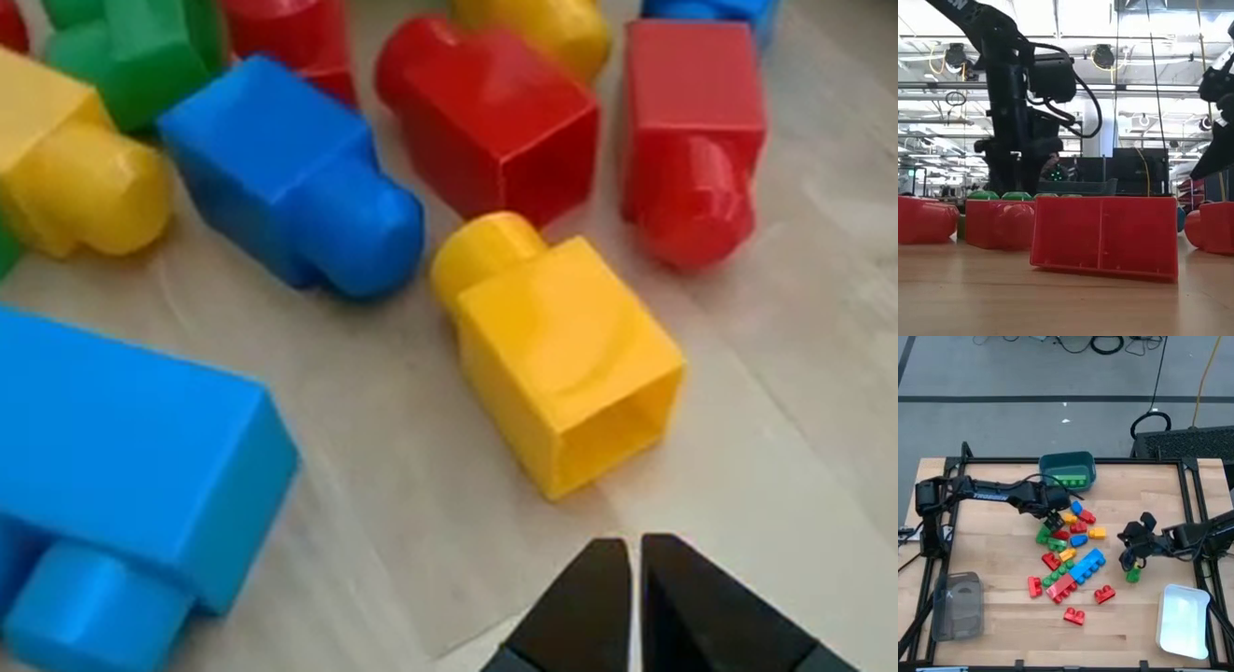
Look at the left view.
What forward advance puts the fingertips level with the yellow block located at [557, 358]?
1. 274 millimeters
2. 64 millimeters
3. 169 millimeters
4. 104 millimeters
2
